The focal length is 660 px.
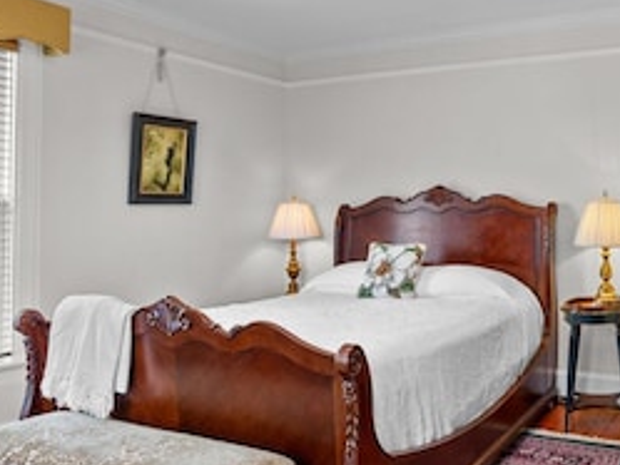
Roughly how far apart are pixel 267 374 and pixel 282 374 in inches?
2.7

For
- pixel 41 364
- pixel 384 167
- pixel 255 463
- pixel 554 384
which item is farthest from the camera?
pixel 384 167

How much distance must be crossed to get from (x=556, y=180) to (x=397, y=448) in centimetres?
256

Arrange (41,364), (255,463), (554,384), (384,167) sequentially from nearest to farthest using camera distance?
(255,463) < (41,364) < (554,384) < (384,167)

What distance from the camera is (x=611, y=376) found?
4.11 metres

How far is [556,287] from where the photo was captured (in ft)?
14.0

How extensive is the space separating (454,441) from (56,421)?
1548 millimetres

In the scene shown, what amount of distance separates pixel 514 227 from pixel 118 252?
100 inches

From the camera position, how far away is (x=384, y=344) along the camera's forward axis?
8.58ft

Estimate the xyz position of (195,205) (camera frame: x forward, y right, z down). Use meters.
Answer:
(5.05, -0.75, -0.21)

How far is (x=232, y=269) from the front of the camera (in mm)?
5360

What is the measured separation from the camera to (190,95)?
16.3ft

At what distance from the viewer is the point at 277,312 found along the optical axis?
369cm

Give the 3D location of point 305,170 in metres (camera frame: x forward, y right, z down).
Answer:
(5.60, 0.02, -0.52)

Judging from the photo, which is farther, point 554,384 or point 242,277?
point 242,277

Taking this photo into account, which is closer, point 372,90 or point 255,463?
point 255,463

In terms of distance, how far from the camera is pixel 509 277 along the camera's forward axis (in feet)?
13.7

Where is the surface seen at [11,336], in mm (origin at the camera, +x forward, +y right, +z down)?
(4115, -1546, 558)

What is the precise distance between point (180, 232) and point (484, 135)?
2240 millimetres

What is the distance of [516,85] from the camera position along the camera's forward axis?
4.45 meters

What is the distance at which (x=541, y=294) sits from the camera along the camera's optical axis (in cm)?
419

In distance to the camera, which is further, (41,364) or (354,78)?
(354,78)

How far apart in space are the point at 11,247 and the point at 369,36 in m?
2.74
